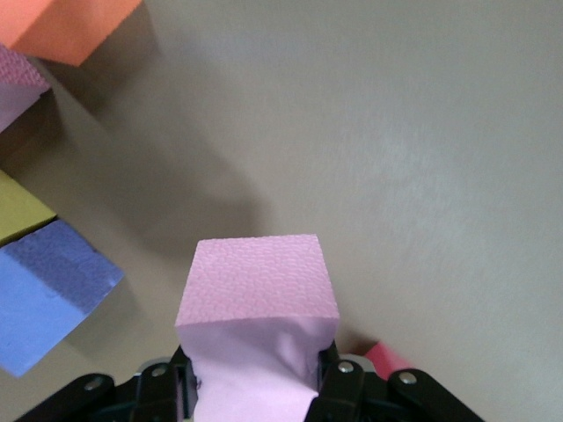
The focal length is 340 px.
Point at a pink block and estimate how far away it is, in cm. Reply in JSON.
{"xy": [257, 318], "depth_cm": 11.3}
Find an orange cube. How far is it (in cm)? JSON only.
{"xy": [62, 31], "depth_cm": 16.9}
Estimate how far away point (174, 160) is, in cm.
22.6
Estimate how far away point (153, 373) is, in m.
0.113
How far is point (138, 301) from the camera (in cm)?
25.4
